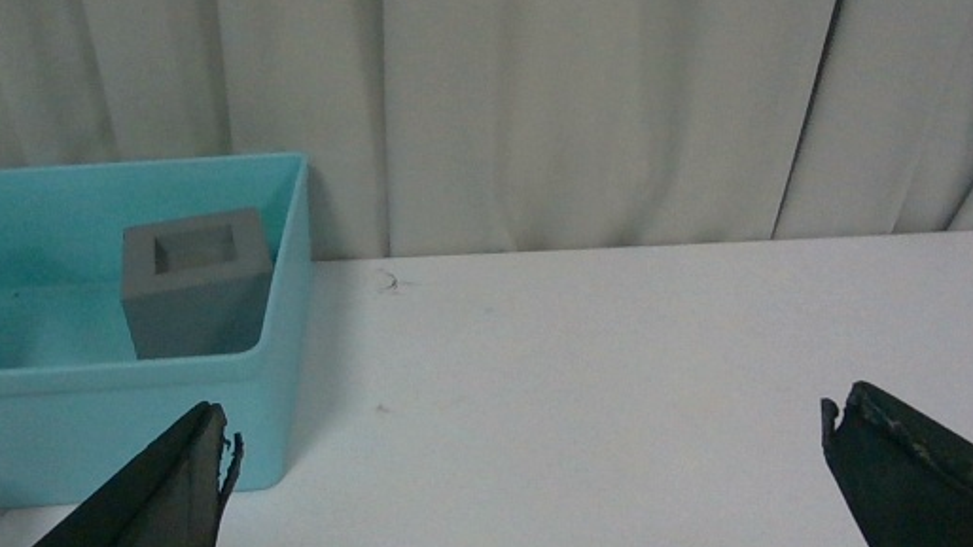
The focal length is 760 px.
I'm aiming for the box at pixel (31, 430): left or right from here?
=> left
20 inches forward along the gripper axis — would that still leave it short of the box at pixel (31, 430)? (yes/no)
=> no
